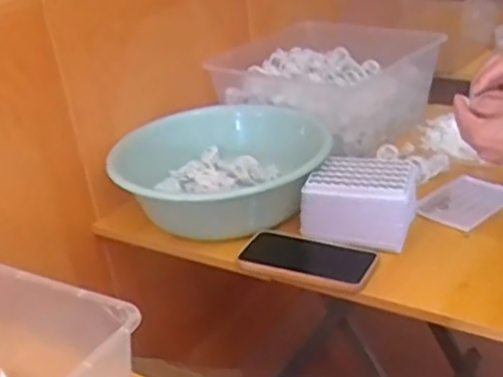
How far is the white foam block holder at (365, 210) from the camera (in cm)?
85.3
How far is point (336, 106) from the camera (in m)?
1.067
